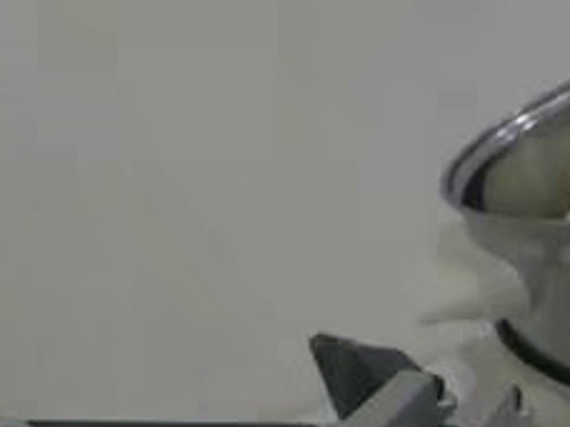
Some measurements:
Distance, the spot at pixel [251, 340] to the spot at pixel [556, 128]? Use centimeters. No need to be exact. Approx. 33 cm
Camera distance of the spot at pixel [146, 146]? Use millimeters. Approx. 702 mm
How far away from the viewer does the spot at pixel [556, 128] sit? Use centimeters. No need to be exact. Approx. 51 cm
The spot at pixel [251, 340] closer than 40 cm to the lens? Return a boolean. False
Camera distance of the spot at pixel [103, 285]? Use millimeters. Approx. 718 mm
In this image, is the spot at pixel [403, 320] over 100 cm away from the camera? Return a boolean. False
